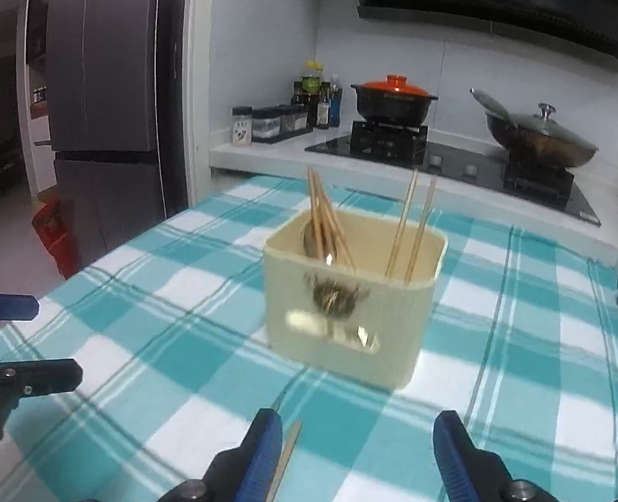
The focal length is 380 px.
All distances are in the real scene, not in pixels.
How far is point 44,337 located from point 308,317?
14.37 inches

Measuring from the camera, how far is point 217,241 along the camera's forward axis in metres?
0.618

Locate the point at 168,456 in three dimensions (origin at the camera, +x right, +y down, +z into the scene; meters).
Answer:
(-0.128, 0.169, 0.271)

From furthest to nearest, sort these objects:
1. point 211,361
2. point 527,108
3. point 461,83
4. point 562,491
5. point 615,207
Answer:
1. point 461,83
2. point 527,108
3. point 615,207
4. point 211,361
5. point 562,491

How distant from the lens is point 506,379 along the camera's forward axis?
34.5 cm

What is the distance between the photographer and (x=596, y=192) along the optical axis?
0.943 m

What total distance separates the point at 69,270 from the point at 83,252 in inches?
8.86

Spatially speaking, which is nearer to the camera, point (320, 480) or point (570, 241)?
point (320, 480)

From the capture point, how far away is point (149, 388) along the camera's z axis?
0.338m

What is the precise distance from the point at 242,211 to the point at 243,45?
0.577 meters

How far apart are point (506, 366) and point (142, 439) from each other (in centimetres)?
38.8

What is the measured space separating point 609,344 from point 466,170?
1.750 ft

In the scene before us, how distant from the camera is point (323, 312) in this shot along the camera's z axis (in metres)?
0.328

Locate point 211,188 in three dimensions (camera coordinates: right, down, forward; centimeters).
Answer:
(-27.8, -18.4, 103.5)

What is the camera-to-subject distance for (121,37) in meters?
0.912

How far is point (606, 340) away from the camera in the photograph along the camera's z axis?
0.398 m

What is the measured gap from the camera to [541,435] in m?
0.276

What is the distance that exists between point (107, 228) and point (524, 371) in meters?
1.438

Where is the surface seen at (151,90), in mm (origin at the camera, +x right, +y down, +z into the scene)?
(-454, -470, 933)

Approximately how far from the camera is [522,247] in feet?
2.081

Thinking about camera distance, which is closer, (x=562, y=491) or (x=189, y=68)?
(x=562, y=491)

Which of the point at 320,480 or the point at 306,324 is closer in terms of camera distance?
the point at 320,480

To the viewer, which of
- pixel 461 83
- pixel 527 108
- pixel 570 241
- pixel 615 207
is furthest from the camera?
pixel 461 83
